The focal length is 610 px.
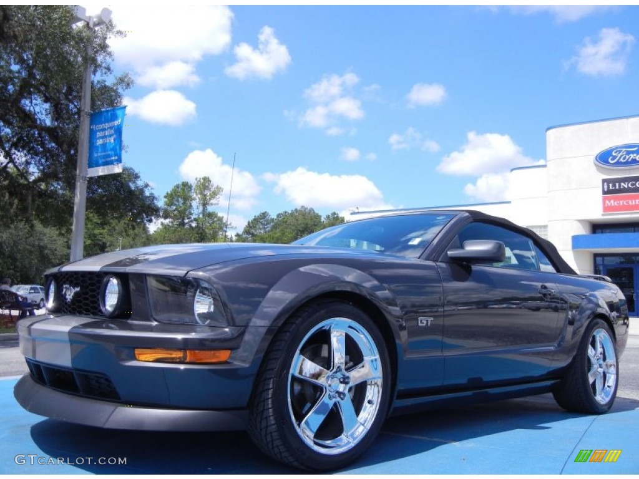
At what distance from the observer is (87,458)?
2814mm

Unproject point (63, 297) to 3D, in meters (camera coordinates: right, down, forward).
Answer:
(-1.29, 0.29, 3.05)

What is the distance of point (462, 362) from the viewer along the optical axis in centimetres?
334

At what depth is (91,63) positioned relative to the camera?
13797 millimetres

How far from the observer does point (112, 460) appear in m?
2.75

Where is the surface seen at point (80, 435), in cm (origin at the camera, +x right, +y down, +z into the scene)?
(-127, 105, 324)

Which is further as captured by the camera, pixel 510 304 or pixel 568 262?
pixel 568 262

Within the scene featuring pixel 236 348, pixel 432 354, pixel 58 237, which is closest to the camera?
pixel 236 348

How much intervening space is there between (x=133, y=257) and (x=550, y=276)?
285 cm

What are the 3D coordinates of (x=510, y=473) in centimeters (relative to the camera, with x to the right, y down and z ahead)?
(87, 106, 276)

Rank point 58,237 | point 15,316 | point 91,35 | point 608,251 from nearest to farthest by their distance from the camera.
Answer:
point 91,35
point 15,316
point 608,251
point 58,237

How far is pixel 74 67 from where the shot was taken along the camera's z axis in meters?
14.0

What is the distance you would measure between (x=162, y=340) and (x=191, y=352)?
122mm

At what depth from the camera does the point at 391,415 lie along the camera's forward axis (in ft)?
10.0

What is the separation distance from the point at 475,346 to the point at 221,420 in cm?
159

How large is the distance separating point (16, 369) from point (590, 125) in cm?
2195

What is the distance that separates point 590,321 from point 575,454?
153 centimetres

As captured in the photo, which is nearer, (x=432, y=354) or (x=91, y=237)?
(x=432, y=354)

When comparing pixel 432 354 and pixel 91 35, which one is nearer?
pixel 432 354

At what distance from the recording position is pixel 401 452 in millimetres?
3080

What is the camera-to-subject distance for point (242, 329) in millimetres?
2502

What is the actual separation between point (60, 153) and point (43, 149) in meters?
0.49

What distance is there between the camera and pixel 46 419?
361 centimetres
